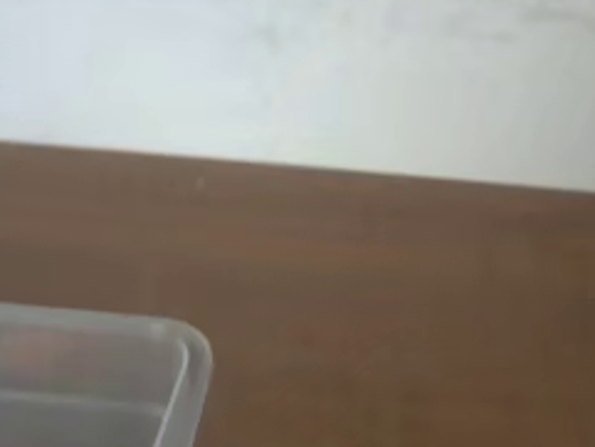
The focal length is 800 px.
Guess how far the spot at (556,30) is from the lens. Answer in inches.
22.3
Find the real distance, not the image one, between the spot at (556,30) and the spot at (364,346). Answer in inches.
11.3
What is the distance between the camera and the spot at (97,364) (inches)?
10.6
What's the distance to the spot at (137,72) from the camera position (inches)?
24.2
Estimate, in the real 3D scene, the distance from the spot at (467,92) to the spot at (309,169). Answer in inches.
5.3
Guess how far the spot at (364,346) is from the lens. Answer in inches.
16.8
